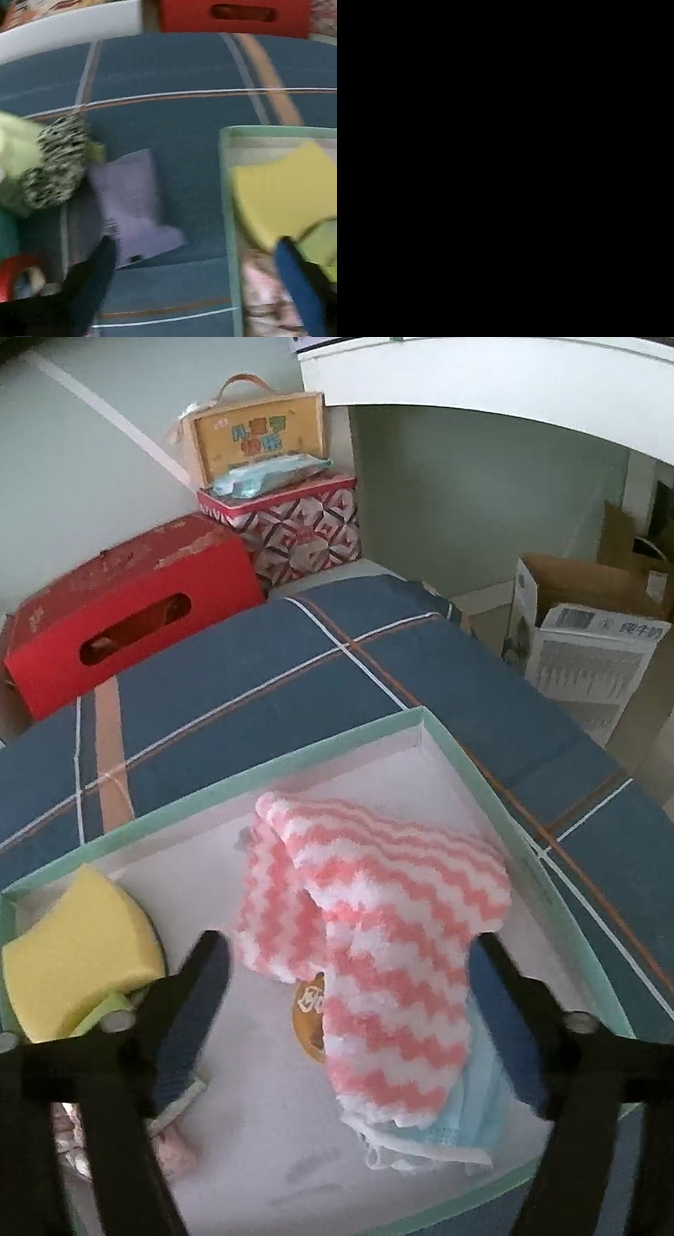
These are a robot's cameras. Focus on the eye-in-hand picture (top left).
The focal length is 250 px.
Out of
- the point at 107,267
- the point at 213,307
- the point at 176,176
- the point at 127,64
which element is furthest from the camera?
the point at 127,64

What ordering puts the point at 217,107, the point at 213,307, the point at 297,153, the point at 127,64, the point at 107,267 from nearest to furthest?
the point at 107,267
the point at 213,307
the point at 297,153
the point at 217,107
the point at 127,64

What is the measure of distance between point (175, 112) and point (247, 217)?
136mm

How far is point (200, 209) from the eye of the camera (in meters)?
0.201

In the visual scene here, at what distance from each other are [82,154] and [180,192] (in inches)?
3.44

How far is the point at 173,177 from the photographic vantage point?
0.709ft

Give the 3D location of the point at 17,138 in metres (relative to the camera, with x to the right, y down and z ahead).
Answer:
(-0.165, -0.033, 0.232)

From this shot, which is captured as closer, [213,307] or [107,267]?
[107,267]

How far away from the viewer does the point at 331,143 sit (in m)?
0.214

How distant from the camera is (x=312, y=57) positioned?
1.036 feet

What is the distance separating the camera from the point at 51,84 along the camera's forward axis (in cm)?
28.5

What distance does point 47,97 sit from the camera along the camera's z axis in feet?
0.895

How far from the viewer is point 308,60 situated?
311 mm

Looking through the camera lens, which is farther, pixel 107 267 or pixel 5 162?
pixel 5 162

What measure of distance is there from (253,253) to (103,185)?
12.0 centimetres

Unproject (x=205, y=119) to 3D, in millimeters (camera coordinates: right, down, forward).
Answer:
(37, -50, 248)

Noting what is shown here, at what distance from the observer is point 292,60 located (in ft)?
1.013

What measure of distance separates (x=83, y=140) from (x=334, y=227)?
9.06 inches

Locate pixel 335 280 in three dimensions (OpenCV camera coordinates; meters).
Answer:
(0.119, 0.082, 0.137)

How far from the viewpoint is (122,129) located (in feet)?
0.799

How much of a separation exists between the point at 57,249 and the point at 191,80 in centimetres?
22.9

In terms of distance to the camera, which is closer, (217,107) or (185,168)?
(185,168)

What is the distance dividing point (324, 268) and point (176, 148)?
164 mm
